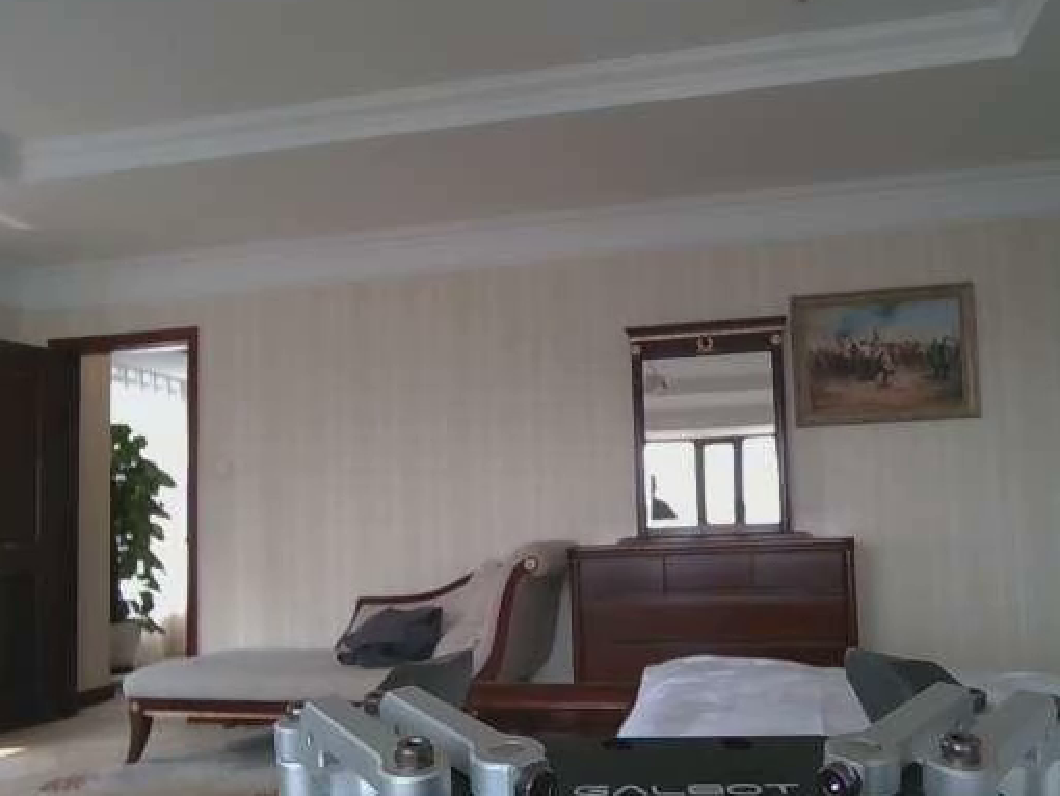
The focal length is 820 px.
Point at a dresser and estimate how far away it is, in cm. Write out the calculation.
Position in the image: (772, 597)
Edge pixels: (572, 614), (854, 602)
Span in pixels = √((854 - 572)² + (614 - 602)²) = 282 px
Real span ≈ 114.3 cm
Distance = focal length × real span / span in pixels = 820 × 114.3 / 282 = 332.4 cm
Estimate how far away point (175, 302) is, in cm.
440.1
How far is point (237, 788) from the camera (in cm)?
306.8
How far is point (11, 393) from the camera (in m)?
4.240
